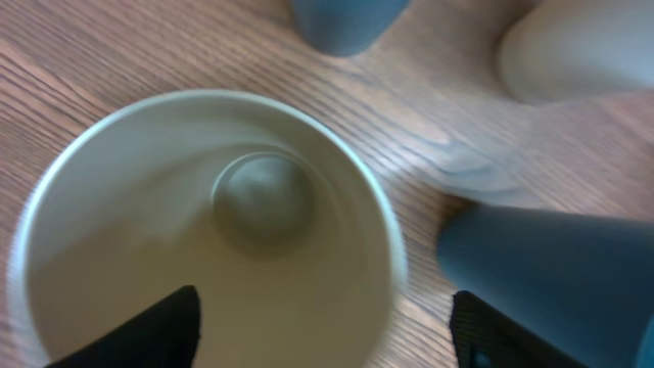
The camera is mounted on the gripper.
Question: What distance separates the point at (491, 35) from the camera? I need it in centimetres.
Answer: 25.4

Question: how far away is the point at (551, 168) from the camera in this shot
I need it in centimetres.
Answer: 26.3

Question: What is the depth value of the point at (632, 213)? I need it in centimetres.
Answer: 27.0

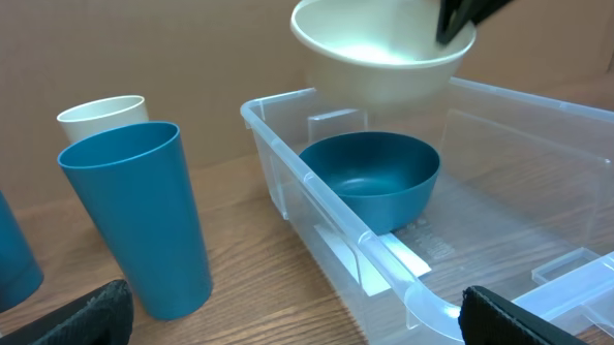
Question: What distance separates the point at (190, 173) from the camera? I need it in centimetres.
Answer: 58.5

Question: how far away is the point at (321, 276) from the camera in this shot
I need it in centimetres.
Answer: 34.0

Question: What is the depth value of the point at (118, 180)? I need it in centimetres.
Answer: 22.9

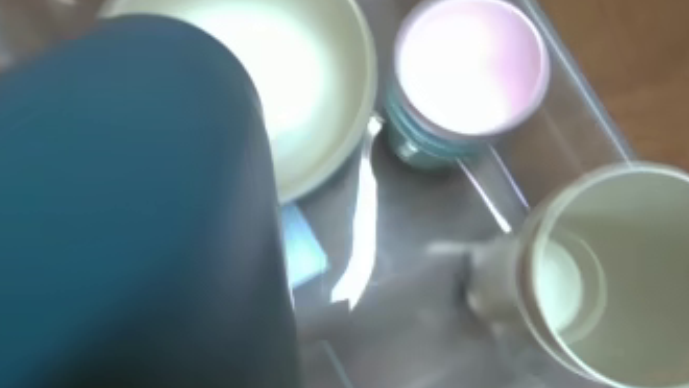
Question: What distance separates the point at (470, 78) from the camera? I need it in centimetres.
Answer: 35.3

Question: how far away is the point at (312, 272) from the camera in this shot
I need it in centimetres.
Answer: 47.2

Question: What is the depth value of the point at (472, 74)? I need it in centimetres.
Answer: 35.3

